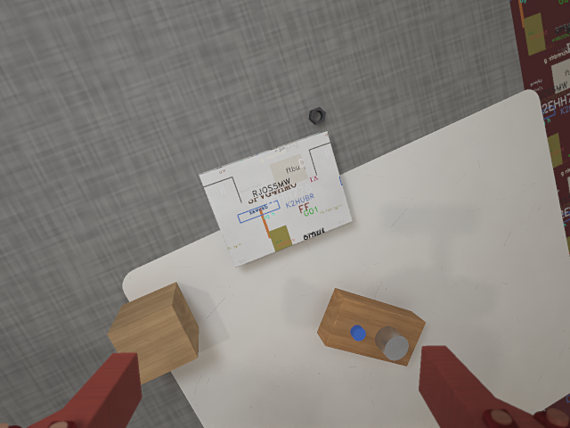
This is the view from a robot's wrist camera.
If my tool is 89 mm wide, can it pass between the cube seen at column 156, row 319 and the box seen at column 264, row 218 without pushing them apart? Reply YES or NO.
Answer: NO.
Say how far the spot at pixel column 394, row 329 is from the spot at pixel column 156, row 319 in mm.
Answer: Approximately 213 mm.
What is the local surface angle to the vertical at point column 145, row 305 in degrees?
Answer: Approximately 0°.
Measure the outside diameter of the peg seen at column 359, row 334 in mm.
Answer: Approximately 13 mm.
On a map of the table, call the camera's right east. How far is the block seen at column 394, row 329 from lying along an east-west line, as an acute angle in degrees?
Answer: Approximately 22°.
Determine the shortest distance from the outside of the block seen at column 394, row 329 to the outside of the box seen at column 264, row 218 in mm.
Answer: Approximately 65 mm.
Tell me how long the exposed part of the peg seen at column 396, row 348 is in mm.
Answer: Approximately 19 mm.
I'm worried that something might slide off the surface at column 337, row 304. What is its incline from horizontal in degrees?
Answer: Approximately 89°.
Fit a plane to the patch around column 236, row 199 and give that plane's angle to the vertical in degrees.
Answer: Approximately 90°.
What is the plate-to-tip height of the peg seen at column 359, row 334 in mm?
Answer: Approximately 7 mm.
